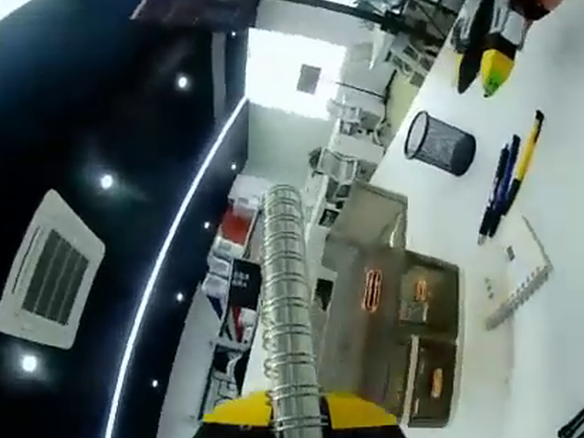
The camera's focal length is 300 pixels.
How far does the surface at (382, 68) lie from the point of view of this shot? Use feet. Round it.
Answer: 14
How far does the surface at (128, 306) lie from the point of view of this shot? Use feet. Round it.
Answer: 11
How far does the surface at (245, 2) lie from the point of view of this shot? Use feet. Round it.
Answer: 2
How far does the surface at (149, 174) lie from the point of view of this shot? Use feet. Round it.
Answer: 11
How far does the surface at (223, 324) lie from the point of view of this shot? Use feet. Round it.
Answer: 16
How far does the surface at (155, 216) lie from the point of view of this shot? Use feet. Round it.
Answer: 12
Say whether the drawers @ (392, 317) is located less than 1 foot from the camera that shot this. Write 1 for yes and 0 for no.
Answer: 1
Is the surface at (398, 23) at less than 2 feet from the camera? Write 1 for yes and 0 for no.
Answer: 0
